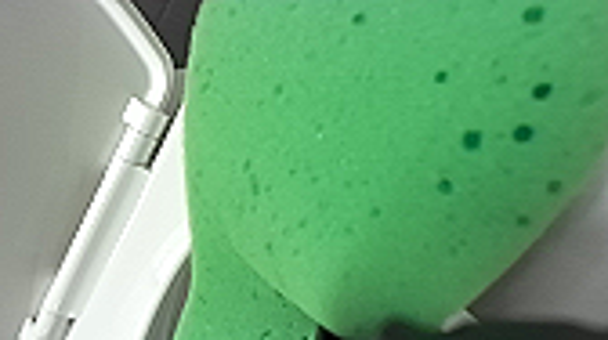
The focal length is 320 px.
Range to the spot at pixel <103, 135>?

approx. 9.3 inches

Distance of the spot at pixel <77, 128> from the lens?

approx. 8.9 inches

What's the range from the camera to the spot at pixel <150, 146>?

approx. 9.4 inches

How far is the spot at pixel <77, 135> located from the spot at pixel <150, 146>?

approx. 2.0 inches

camera to the spot at pixel <70, 323> distance pls

approx. 9.9 inches

